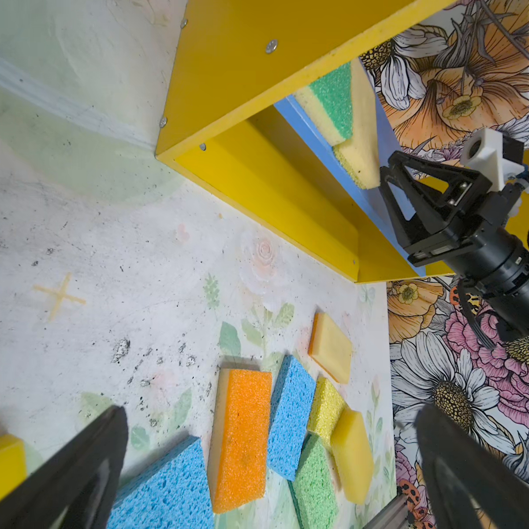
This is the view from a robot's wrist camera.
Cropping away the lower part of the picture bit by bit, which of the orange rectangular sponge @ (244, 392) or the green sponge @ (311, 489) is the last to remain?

The orange rectangular sponge.

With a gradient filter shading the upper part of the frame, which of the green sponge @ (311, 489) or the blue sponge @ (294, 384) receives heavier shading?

The blue sponge.

